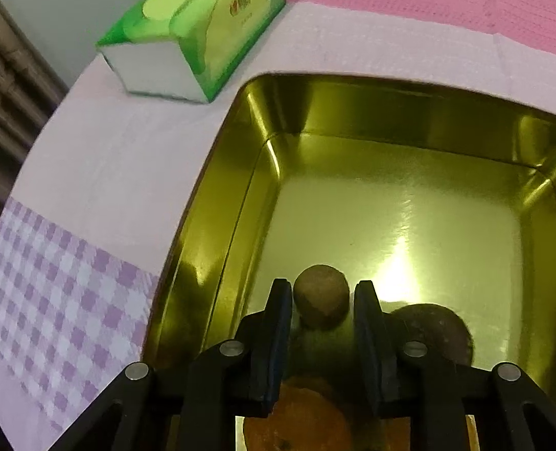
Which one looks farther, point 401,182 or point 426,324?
point 401,182

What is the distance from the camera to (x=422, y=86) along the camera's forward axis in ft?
0.372

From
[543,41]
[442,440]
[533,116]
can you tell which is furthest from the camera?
[543,41]

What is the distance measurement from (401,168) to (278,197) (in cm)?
6.5

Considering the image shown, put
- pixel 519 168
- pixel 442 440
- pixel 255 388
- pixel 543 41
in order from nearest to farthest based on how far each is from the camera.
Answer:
1. pixel 442 440
2. pixel 255 388
3. pixel 519 168
4. pixel 543 41

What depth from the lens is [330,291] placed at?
0.396ft

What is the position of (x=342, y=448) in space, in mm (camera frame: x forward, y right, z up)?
(93, 20, -83)

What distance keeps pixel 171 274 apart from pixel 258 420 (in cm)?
6.1

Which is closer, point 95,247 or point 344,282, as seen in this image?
point 344,282

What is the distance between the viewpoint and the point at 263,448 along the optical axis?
92mm

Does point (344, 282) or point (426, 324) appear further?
point (344, 282)

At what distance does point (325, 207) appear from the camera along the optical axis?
0.153 m

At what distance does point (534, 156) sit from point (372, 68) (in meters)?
0.118

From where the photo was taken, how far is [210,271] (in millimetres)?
136

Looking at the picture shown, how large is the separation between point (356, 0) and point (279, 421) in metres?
0.301

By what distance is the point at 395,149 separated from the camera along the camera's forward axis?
0.155m

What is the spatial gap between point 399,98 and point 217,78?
127mm

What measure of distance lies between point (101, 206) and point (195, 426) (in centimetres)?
17.7

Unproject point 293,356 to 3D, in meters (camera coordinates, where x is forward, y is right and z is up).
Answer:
(0.133, 0.006, -0.059)

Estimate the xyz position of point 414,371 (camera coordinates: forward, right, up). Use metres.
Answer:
(0.068, 0.033, -0.037)

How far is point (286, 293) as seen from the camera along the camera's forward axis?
10.9cm

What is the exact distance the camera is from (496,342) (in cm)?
11.1

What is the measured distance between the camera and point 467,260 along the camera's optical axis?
0.420 ft
